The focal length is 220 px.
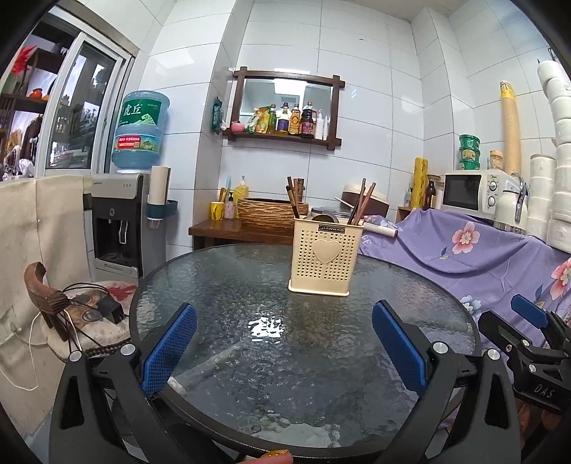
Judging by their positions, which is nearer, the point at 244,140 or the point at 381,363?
the point at 381,363

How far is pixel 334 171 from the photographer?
4.557 feet

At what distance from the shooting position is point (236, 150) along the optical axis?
134.9cm

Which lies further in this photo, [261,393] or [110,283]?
[110,283]

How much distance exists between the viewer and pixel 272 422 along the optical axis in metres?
0.156

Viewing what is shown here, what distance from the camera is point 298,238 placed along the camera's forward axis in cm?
42.9

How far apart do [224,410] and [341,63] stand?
73.62 inches

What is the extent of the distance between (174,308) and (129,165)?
82.9 cm

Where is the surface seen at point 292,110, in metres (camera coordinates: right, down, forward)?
(0.044, -0.826, 1.227)

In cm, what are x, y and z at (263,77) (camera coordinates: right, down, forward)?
(-15.1, -112.8, 120.6)

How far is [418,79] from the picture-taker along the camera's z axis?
3.923 ft

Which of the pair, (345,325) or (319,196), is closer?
(345,325)

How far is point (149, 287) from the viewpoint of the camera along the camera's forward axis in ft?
1.245

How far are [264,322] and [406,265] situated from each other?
78.9cm

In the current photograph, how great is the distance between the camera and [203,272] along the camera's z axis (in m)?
0.497

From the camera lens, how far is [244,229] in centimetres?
106.0

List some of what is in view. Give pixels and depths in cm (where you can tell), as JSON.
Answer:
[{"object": "perforated plastic holder", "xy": [318, 258], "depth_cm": 43.4}, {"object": "glass table", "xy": [221, 357]}]

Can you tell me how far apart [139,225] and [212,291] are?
626 mm
